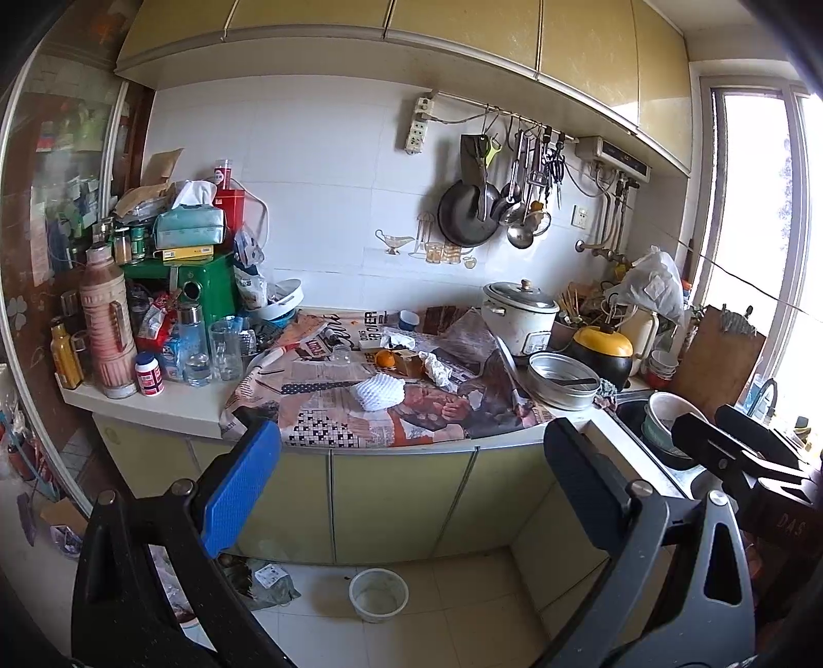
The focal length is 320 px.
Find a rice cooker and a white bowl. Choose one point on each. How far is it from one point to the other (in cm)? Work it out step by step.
Rice cooker: pixel (520, 313), depth ≈ 86.2 cm
White bowl: pixel (378, 593), depth ≈ 78.7 cm
Offset across the image ≈ 101.6 cm
Depth offset = 86.2 - 78.7 = 7.5 cm
Straight-line distance = √(offset across the image² + depth offset²) = √(101.6² + 7.5²) = 101.9 cm
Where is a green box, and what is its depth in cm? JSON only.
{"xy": [205, 287], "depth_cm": 63.8}
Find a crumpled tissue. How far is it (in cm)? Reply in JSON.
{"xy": [398, 338], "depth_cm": 86.2}
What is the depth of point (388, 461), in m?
0.65
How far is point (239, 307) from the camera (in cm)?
87.7
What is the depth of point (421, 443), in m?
0.60
